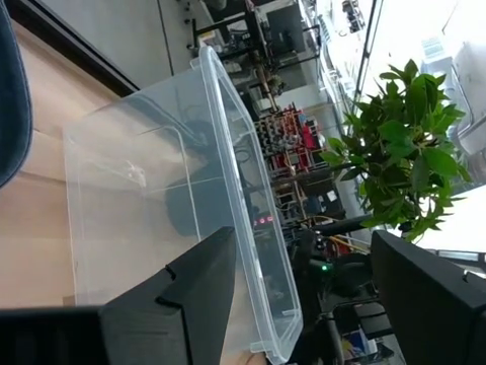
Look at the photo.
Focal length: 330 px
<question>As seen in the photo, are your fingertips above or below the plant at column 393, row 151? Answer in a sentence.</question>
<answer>In the photo, the fingertips are below the plant at column 393, row 151.</answer>
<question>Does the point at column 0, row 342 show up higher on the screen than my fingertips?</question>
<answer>No.</answer>
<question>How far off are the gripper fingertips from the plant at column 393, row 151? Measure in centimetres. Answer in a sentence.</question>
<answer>The plant at column 393, row 151 is located 36.1 cm from the end effector's fingertips.</answer>
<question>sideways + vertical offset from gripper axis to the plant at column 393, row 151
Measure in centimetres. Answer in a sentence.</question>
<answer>It's 14.1 cm to the right and 5.1 cm down in the gripper's frame.</answer>
